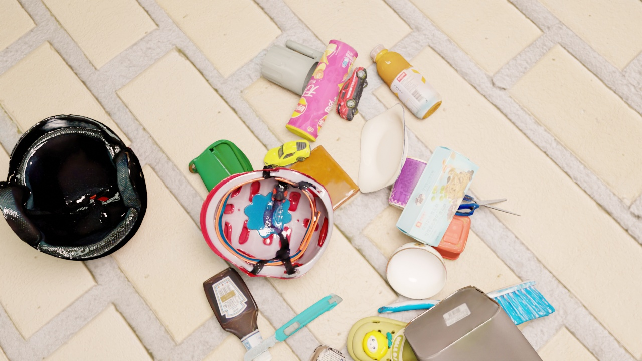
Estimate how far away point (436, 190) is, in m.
0.828
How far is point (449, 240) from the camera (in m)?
0.866
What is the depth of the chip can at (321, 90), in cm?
97.8
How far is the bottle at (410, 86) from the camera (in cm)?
99.8
